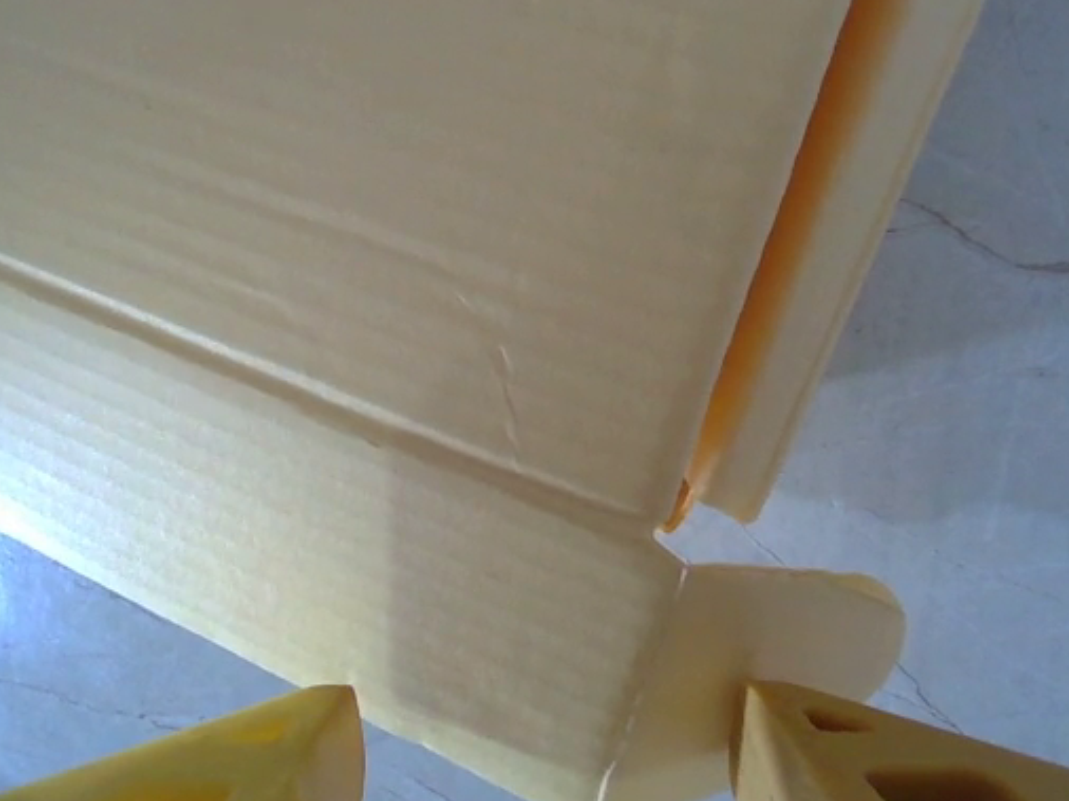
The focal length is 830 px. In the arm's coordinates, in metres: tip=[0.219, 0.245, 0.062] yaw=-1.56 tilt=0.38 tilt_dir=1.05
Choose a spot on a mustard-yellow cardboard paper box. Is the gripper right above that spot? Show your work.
Mustard-yellow cardboard paper box: at (313, 244)
Where the gripper would land: (544, 730)
Gap right in the picture ≈ -0.024 m
Gap up in the picture ≈ 0.053 m
Picture right, in the arm's axes = (cos(yaw), sin(yaw)) = (cos(-1.56), sin(-1.56)) = (0.011, -1.000)
Picture up, in the arm's axes = (-sin(yaw), cos(yaw)) = (1.000, 0.011)
Move = gap right * picture right + gap up * picture up = -0.024 * (0.011, -1.000) + 0.053 * (1.000, 0.011) = (0.053, 0.025) m
Goal = tip + move = (0.219, 0.245) + (0.053, 0.025) = (0.272, 0.270) m
Length of the move = sqrt(0.053^2 + 0.025^2) = 0.059 m
Lined up (within 0.02 m)? 0.059 >= 0.02, so no
